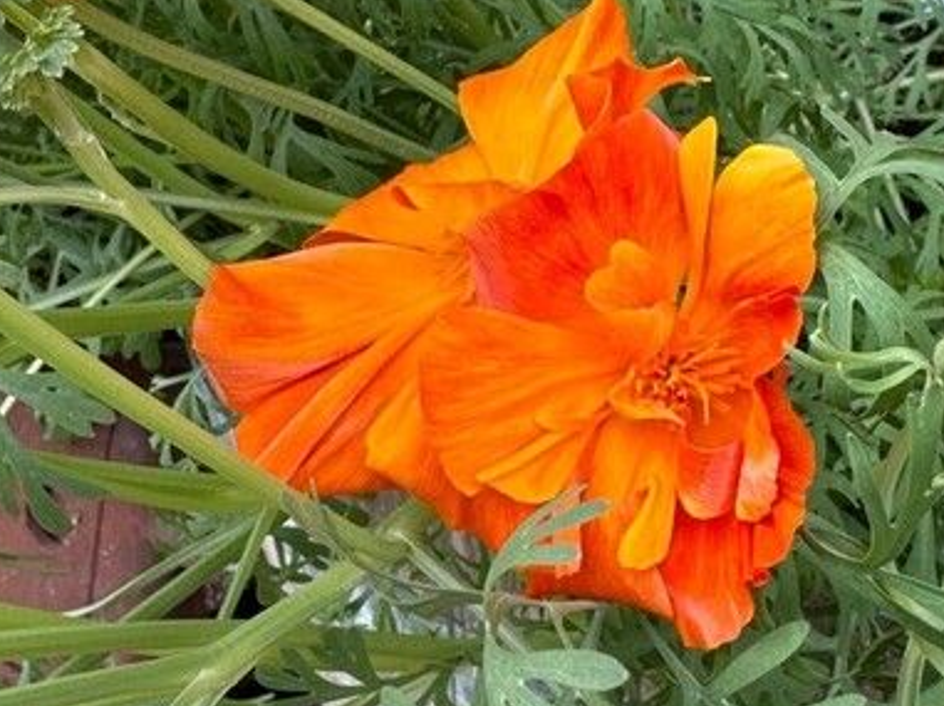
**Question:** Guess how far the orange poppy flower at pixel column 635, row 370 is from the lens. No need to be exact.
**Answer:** Maybe 32 centimetres.

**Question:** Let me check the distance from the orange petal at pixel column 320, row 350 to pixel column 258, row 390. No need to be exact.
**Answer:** They're about 1 centimetre apart.

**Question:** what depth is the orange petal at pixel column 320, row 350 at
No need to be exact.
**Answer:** About 32 centimetres from the camera.

